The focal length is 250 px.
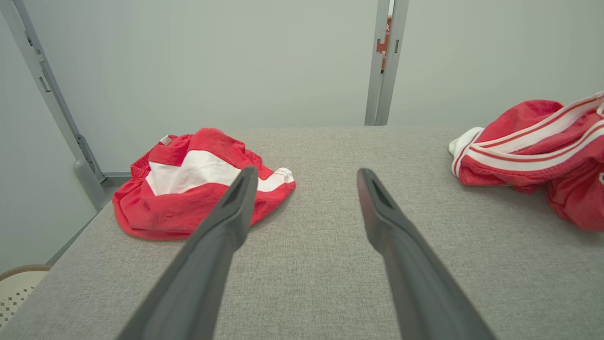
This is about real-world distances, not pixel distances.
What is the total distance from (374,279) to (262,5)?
685 millimetres

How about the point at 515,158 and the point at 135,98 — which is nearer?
the point at 515,158

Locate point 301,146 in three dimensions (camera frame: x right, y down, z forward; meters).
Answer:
(-0.001, -0.040, 0.414)

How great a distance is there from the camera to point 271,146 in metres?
0.418

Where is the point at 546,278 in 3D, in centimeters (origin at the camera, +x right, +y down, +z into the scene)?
(21.7, 9.7, 21.2)

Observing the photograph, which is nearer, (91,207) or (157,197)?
(157,197)

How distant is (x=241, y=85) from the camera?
2.403 ft

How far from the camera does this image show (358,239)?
25.1cm

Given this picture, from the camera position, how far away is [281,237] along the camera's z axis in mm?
255

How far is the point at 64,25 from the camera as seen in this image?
630mm

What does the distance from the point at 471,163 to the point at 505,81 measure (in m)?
0.666

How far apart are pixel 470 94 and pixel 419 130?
43.9cm

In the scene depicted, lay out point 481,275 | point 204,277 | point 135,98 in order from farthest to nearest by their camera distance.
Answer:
point 135,98 > point 481,275 > point 204,277

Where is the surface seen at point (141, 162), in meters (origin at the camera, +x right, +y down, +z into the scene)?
(-0.250, -0.011, 0.378)

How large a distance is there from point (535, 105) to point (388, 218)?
39.2 centimetres

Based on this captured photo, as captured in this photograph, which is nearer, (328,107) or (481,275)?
(481,275)

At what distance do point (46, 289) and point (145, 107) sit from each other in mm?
671

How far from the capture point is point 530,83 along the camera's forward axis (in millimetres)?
735

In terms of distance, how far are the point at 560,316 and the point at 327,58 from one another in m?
0.684

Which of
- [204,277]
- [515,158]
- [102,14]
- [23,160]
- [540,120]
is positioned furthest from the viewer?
[102,14]

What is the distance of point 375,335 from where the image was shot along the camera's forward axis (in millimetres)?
186

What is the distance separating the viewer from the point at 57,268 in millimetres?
246

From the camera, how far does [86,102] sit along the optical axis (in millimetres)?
748
